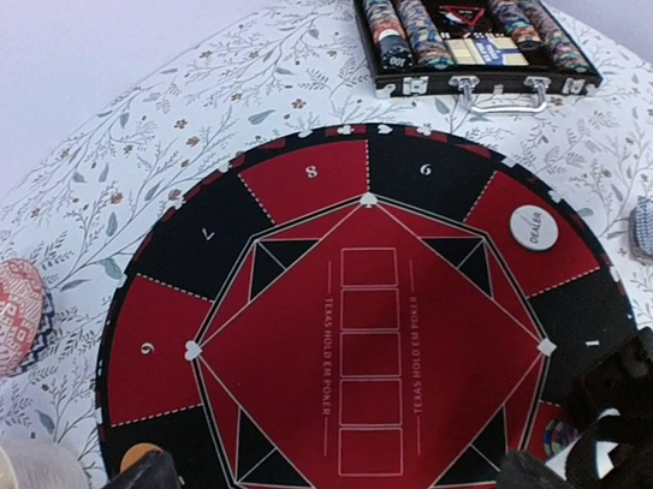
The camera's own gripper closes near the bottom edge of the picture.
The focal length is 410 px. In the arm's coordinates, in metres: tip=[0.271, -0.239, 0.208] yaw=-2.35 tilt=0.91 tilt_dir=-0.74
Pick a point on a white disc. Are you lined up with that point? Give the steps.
White disc: pixel (533, 226)
Spot straight below the gripper: (349, 466)
Error right in the picture ≈ 0.171 m
Error up in the picture ≈ 0.194 m
Picture right, in the arm's axes = (cos(yaw), sin(yaw)) = (cos(-2.35), sin(-2.35)) = (-0.703, -0.711)
Picture up, in the arm's axes = (-sin(yaw), cos(yaw)) = (0.711, -0.703)
Move = error right · picture right + error up · picture up = 0.171 · (-0.703, -0.711) + 0.194 · (0.711, -0.703) = (0.018, -0.258) m
Target = tip + move = (0.271, -0.239) + (0.018, -0.258) = (0.289, -0.497) m
Distance to move = √(0.018² + (-0.258)²) = 0.259 m
Lined up (within 0.02 m)? 0.259 ≥ 0.02, so no
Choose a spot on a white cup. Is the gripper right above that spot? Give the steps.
White cup: pixel (15, 484)
Spot straight below the gripper: (349, 466)
Error right in the picture ≈ -0.227 m
Error up in the picture ≈ -0.042 m
Picture right, in the arm's axes = (cos(yaw), sin(yaw)) = (cos(-2.35), sin(-2.35)) = (-0.703, -0.711)
Picture up, in the arm's axes = (-sin(yaw), cos(yaw)) = (0.711, -0.703)
Move = error right · picture right + error up · picture up = -0.227 · (-0.703, -0.711) + (-0.042) · (0.711, -0.703) = (0.130, 0.191) m
Target = tip + move = (0.271, -0.239) + (0.130, 0.191) = (0.401, -0.048) m
Distance to move = √(0.130² + 0.191²) = 0.231 m
Lined up (within 0.02 m)? 0.231 ≥ 0.02, so no
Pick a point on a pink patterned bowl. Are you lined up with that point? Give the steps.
Pink patterned bowl: pixel (4, 316)
Spot straight below the gripper: (349, 466)
Error right in the picture ≈ -0.348 m
Error up in the picture ≈ 0.105 m
Picture right, in the arm's axes = (cos(yaw), sin(yaw)) = (cos(-2.35), sin(-2.35)) = (-0.703, -0.711)
Picture up, in the arm's axes = (-sin(yaw), cos(yaw)) = (0.711, -0.703)
Move = error right · picture right + error up · picture up = -0.348 · (-0.703, -0.711) + 0.105 · (0.711, -0.703) = (0.319, 0.174) m
Target = tip + move = (0.271, -0.239) + (0.319, 0.174) = (0.590, -0.065) m
Distance to move = √(0.319² + 0.174²) = 0.363 m
Lined up (within 0.02 m)? 0.363 ≥ 0.02, so no
